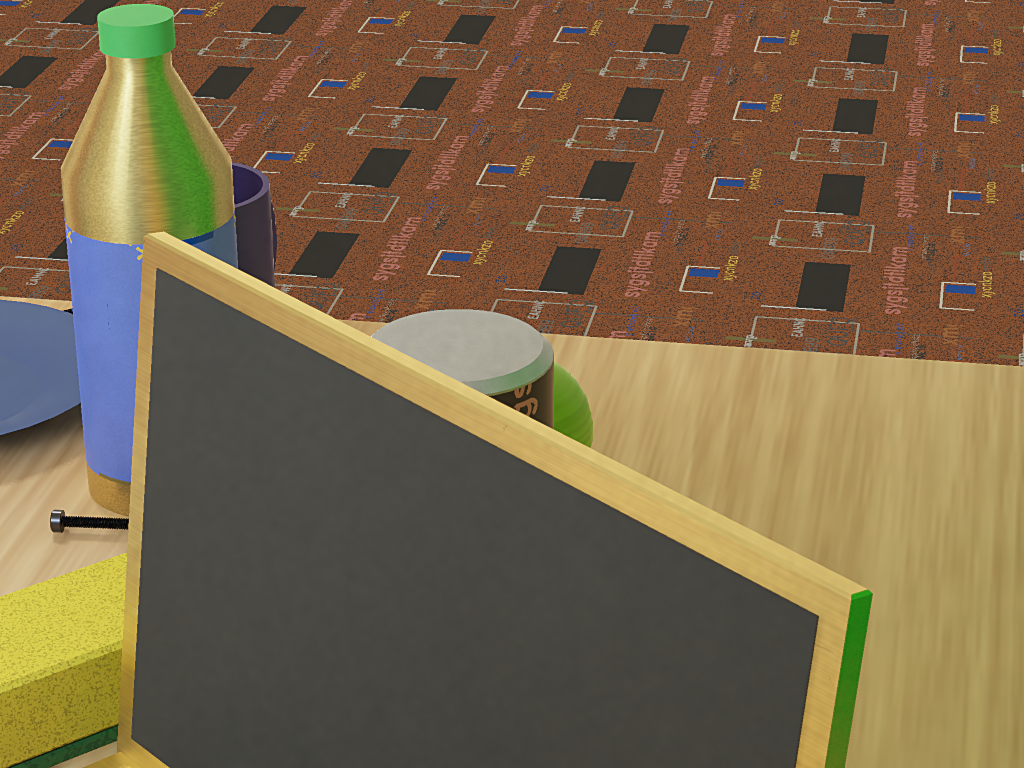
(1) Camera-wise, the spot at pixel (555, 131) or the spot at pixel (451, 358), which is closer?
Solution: the spot at pixel (451, 358)
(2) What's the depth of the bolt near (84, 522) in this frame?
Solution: Roughly 107 cm from the viewpoint.
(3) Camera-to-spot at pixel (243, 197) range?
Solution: Maybe 117 cm.
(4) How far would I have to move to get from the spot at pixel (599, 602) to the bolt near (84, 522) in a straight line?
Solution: The distance is about 42 cm.
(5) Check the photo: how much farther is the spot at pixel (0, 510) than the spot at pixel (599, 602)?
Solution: The spot at pixel (0, 510) is 39 cm farther back.
